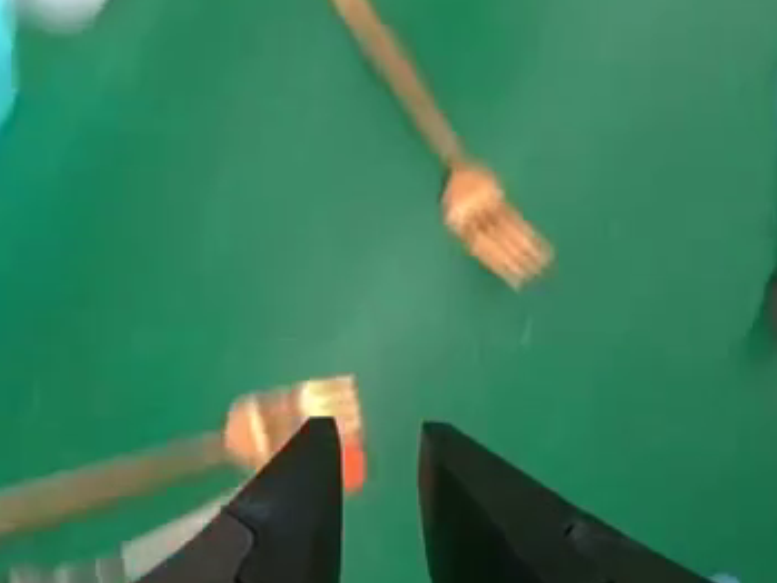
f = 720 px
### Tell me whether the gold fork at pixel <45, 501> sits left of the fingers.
Yes.

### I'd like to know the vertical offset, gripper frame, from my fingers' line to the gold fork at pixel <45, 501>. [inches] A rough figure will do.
Down by 5 inches.

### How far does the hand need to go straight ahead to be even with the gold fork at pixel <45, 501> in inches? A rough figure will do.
Roughly 6 inches.

